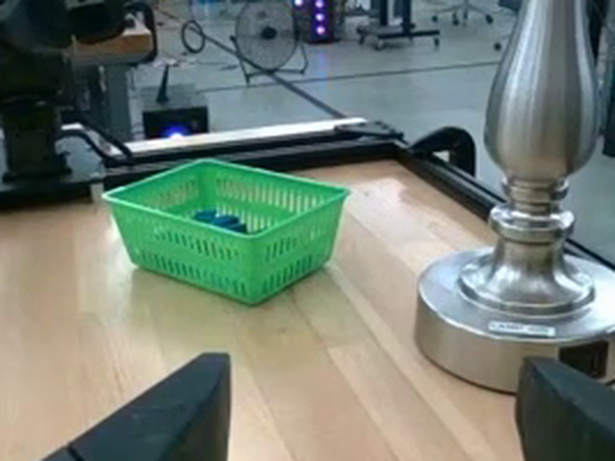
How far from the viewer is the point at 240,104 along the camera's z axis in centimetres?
358.0

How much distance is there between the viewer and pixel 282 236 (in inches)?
19.57

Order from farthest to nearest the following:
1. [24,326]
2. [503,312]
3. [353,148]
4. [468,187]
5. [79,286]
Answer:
[353,148] → [468,187] → [79,286] → [24,326] → [503,312]

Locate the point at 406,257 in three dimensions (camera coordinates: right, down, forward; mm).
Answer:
(75, 20, 564)

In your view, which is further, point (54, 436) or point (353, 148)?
point (353, 148)

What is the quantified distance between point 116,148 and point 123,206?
0.881 ft

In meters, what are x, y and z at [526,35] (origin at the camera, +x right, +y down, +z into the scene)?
(0.111, -0.098, 0.383)

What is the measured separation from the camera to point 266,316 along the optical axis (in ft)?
1.592

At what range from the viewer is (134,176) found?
73.4 centimetres

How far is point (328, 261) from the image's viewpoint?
56.4 centimetres

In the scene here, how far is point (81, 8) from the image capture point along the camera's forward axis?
540 millimetres

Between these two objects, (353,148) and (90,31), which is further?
(353,148)

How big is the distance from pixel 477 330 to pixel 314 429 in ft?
0.332

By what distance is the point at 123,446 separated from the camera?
74 mm

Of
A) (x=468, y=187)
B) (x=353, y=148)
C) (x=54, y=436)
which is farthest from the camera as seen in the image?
(x=353, y=148)

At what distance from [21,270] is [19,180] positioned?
0.537 ft

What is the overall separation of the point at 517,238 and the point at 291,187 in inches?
8.10

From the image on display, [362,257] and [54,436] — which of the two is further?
[362,257]

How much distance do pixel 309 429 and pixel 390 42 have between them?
4799mm

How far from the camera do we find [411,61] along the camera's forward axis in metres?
4.452

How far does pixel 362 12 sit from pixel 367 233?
4581mm

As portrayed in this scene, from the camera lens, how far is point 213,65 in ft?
13.937

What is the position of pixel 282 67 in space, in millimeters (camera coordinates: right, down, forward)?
(-144, -922, 4330)
